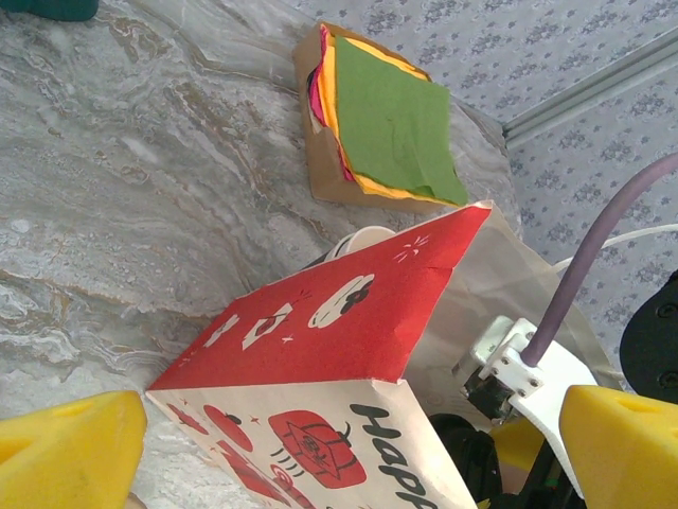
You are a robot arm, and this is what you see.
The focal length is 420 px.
(1) distance camera point (118, 75)
Answer in metres.
Solution: Around 0.376 metres.
(2) distance camera the bag at (318, 318)
Answer in metres.
Solution: Around 0.201 metres.
(3) distance camera point (420, 181)
Answer in metres.
Solution: Around 0.483 metres.
